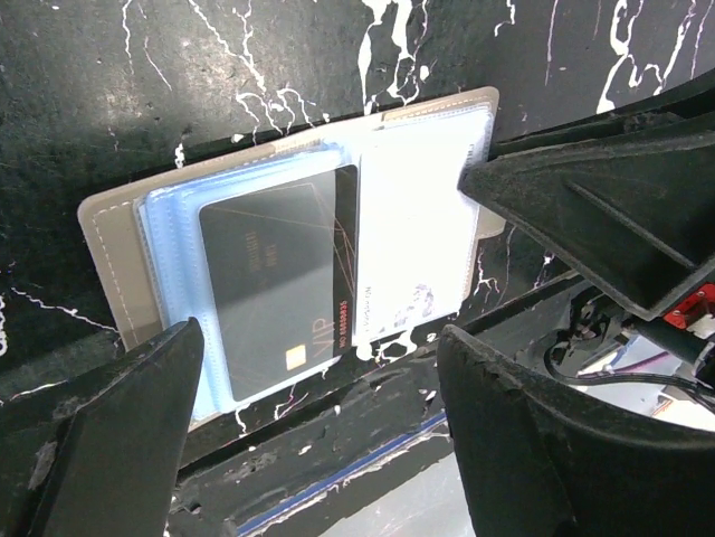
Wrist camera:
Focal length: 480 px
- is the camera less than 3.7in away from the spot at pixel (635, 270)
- No
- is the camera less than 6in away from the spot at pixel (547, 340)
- No
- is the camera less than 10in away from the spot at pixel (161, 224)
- Yes
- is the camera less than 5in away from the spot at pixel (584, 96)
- No
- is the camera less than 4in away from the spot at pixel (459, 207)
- No
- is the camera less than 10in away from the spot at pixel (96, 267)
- Yes
